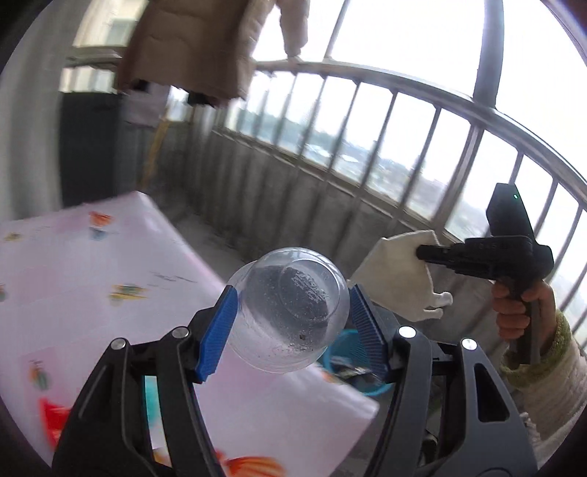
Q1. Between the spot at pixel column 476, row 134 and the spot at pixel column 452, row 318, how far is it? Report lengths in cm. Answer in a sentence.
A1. Measured in 3D, the distance from the spot at pixel column 452, row 318 to the spot at pixel column 476, row 134 is 67.2 centimeters.

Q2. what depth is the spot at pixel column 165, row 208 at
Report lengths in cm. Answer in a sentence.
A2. Looking through the camera, the spot at pixel column 165, row 208 is about 116.7 centimeters away.

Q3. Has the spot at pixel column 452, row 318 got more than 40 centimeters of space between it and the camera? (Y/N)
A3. Y

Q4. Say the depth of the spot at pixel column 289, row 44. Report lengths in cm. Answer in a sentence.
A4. From the viewpoint of this photo, the spot at pixel column 289, row 44 is 64.3 centimeters away.

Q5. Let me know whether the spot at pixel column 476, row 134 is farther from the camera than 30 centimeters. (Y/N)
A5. Y

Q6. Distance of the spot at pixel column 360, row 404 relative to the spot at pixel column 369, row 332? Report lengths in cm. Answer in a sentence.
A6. The distance from the spot at pixel column 369, row 332 to the spot at pixel column 360, row 404 is 24.1 centimeters.

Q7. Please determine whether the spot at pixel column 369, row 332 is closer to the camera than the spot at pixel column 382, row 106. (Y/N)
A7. Y

